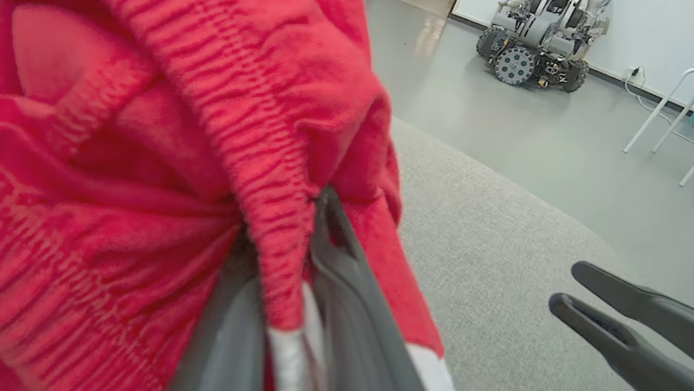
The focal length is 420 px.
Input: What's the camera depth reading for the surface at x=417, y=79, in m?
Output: 2.22 m
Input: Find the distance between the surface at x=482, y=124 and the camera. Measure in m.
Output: 1.99 m
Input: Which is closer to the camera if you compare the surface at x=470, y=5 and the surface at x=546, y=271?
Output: the surface at x=546, y=271
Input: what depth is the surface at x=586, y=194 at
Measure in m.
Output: 1.73 m
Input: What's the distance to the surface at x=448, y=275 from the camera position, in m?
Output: 0.34 m
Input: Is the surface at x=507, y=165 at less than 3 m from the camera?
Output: yes
